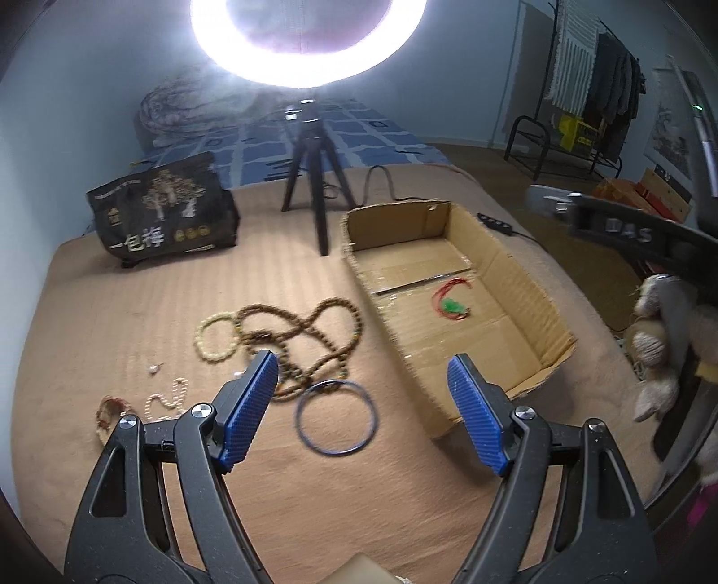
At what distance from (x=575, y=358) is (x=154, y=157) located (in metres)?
1.251

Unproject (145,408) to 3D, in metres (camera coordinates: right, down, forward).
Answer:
(-0.223, 0.129, 0.201)

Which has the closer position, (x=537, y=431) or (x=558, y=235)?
(x=537, y=431)

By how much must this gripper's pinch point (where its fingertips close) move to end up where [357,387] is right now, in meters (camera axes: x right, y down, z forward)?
(-0.002, 0.061, 0.113)

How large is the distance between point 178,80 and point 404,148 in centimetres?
85.4

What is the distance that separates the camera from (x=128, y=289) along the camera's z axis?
0.997ft

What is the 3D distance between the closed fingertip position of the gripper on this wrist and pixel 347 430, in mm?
126

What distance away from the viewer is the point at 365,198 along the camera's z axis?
47.4 centimetres

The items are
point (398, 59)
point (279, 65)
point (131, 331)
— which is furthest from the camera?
point (398, 59)

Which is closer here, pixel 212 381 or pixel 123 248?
pixel 212 381

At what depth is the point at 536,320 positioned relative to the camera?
260 millimetres

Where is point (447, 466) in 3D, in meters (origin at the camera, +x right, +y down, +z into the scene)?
(0.076, 0.158, 0.193)

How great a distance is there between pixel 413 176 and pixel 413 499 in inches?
21.85

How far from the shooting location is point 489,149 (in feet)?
5.908

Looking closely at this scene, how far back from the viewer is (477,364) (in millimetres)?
256

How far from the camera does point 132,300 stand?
0.292 m

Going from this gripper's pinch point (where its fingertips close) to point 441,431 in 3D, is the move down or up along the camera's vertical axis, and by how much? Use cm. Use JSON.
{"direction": "down", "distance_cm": 8.2}

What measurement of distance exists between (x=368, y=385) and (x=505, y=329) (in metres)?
0.170

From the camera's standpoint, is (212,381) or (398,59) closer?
(212,381)

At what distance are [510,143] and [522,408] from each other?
208.2cm

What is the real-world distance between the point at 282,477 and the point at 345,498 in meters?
0.055

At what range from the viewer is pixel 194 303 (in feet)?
0.983

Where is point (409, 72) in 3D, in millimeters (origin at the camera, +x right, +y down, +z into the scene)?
(305, -1292, 1311)

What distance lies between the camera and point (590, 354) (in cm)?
26.8

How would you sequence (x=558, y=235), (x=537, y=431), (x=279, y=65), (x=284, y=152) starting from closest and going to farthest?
(x=537, y=431) → (x=279, y=65) → (x=284, y=152) → (x=558, y=235)

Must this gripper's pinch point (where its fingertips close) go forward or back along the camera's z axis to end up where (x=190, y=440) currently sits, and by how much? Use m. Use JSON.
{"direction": "back", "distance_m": 0.073}

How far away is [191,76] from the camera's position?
63.9 cm
